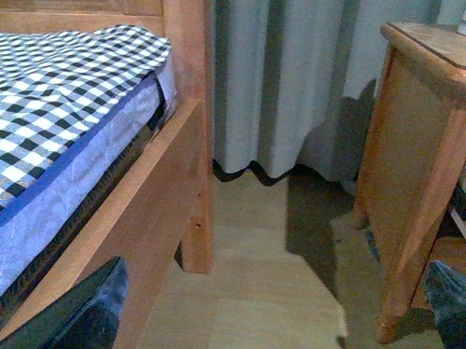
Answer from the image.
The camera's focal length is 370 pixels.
how far is the checked mattress seen at <25, 116> away from the gripper tips
[A] 69.0 in
[B] 9.5 in
[C] 18.4 in
[D] 35.6 in
=> B
